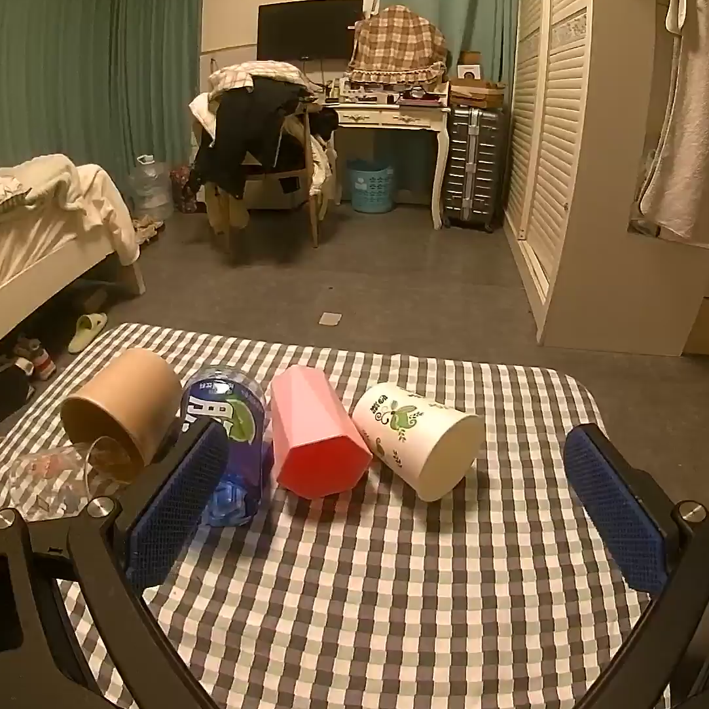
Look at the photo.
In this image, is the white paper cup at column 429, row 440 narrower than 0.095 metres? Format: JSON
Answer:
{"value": true}
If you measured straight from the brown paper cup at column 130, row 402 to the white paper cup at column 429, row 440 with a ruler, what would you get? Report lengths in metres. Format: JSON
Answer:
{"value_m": 0.213}
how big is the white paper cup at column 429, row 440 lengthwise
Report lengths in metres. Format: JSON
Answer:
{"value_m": 0.094}
